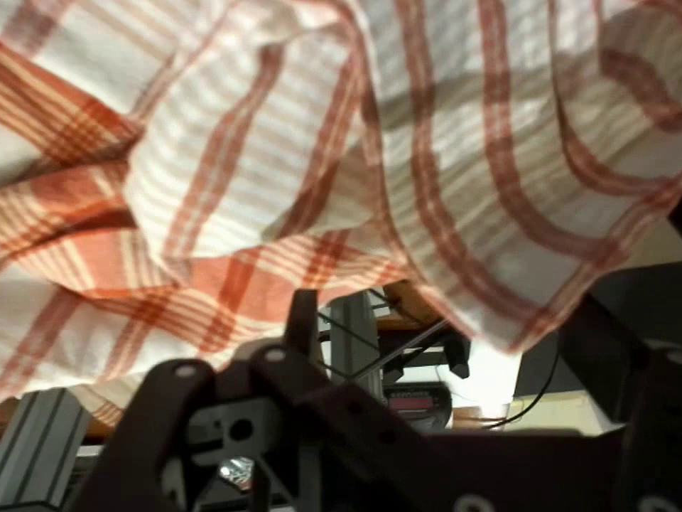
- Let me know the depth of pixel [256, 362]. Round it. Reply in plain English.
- Seen from the camera, pixel [256, 362] lies at a depth of 12 centimeters.
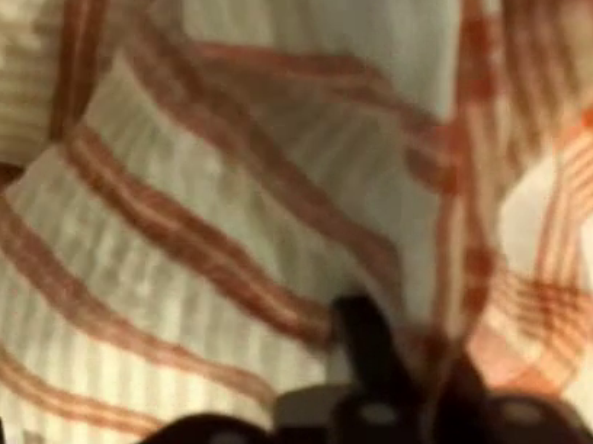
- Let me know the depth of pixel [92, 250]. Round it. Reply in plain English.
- Seen from the camera, pixel [92, 250] lies at a depth of 20 centimeters.
